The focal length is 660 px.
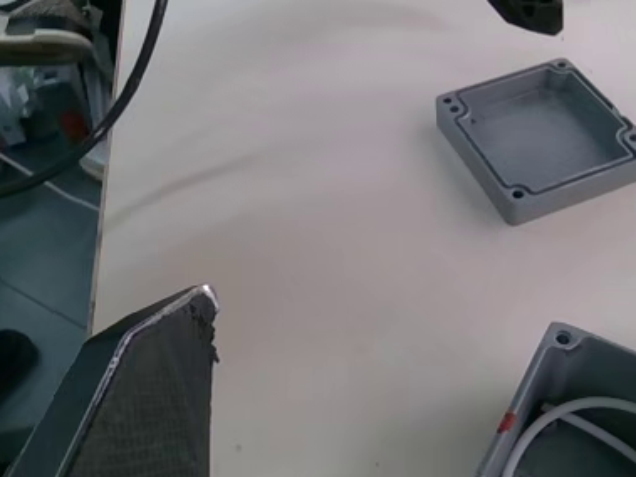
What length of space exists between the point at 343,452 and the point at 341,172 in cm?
13.1

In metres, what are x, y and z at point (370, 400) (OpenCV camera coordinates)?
(0.018, 0.056, 0.228)

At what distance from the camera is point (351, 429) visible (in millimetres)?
221

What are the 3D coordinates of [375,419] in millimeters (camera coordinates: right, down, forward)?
(20, 61, 223)

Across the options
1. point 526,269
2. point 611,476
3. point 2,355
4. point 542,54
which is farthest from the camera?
point 2,355

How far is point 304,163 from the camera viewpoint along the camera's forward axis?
1.002 feet

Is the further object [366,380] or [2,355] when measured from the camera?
[2,355]

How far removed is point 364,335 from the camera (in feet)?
0.804

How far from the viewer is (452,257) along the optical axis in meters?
0.267

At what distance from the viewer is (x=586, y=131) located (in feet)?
0.968

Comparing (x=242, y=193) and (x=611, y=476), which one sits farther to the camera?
(x=242, y=193)

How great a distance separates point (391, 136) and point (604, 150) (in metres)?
0.098

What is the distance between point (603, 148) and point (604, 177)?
0.027 meters

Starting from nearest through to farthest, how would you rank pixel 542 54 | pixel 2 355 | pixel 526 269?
pixel 526 269, pixel 542 54, pixel 2 355

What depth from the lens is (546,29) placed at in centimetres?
29.6

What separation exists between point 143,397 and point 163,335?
1.1 centimetres

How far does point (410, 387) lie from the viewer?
0.230m

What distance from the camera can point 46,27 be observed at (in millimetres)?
839

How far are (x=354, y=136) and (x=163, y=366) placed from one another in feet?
0.793

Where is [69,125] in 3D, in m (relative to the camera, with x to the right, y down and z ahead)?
(-0.458, -0.210, 1.264)

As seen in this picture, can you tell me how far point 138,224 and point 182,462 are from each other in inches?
8.54

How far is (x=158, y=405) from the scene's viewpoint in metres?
0.082
